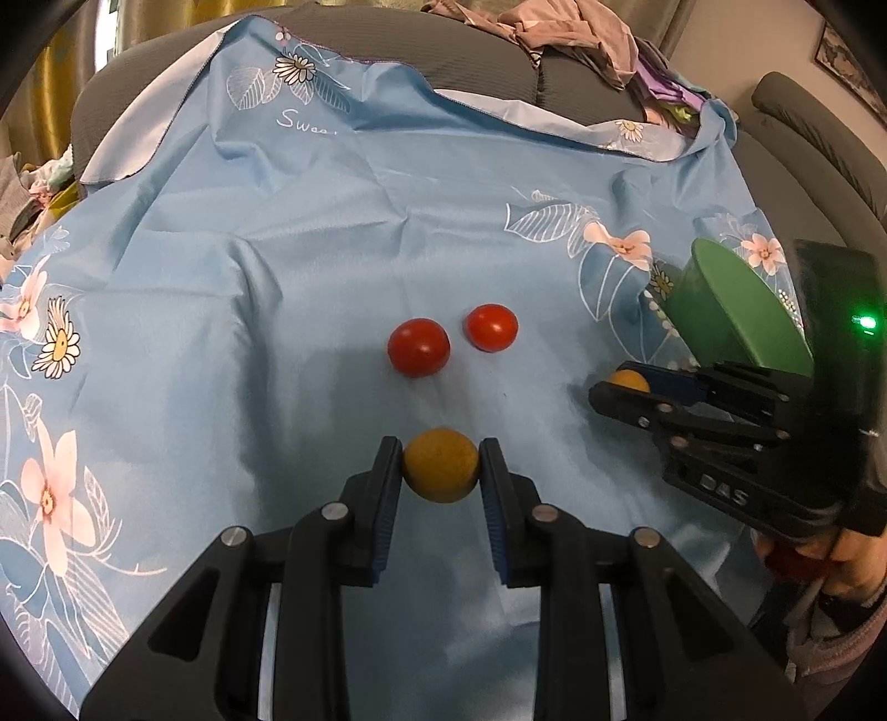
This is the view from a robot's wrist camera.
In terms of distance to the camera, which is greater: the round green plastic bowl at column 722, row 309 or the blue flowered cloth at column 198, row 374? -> The round green plastic bowl.
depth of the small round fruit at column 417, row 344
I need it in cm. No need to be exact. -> 17 centimeters.
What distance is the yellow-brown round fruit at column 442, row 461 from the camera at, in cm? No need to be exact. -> 11 centimeters.
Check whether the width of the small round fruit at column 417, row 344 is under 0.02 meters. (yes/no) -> No.
